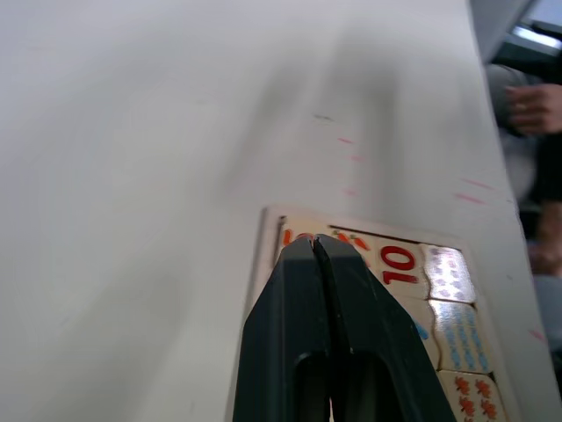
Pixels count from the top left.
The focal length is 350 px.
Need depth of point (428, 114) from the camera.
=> about 306 millimetres
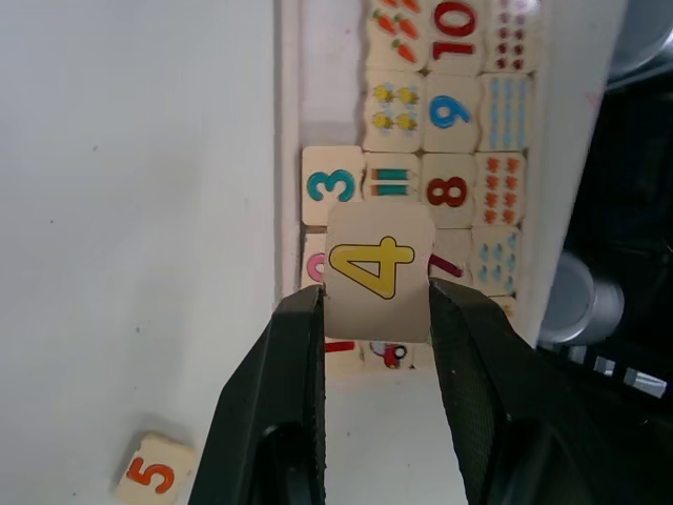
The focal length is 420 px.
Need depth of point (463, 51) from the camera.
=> about 187 millimetres
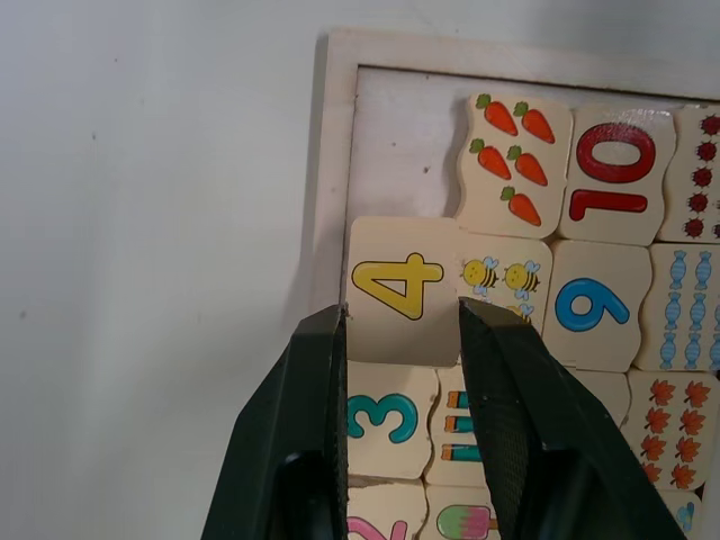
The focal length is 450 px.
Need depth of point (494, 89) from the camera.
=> about 115 millimetres
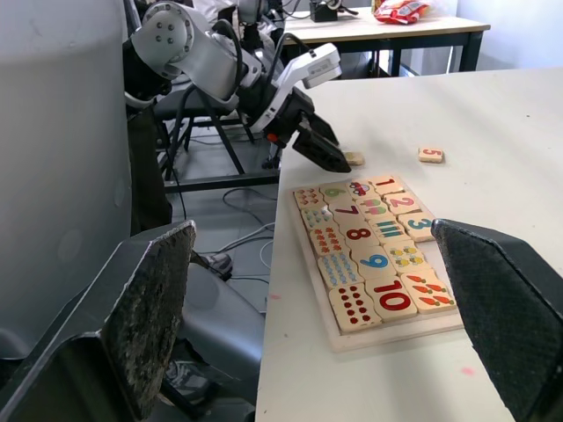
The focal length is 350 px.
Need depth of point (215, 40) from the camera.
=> about 345 millimetres
